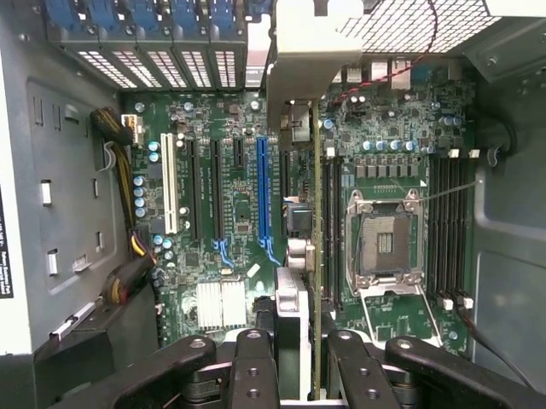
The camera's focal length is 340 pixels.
How far would I have to move to get from the spot at (110, 192) to the motherboard at (239, 214) in a straight line?
[A] 0.055 m
[B] 0.108 m
B
So how far away from us is the spot at (453, 89) in this picture?
[A] 0.315 m
[B] 0.590 m
[C] 1.107 m
[D] 2.076 m
A
Of the spot at (22, 381) and the motherboard at (239, 214), is the latter farther from the camera?
[A] No
[B] Yes
B
Between the spot at (453, 89) and the spot at (532, 270), what's the distance?
[A] 0.061 m
[B] 0.103 m
[C] 0.174 m
[D] 0.294 m
C
I need the actual distance from the spot at (165, 239) to the spot at (22, 381), not the on-screen one.
[A] 0.317 m
[B] 0.151 m
B
What's the depth to the spot at (532, 270)?
[A] 0.265 m
[B] 0.480 m
A
How far away from the viewer does the spot at (191, 82) sit?
[A] 0.268 m
[B] 0.155 m
A
the depth at the spot at (165, 239)?
[A] 0.201 m
[B] 0.298 m
B
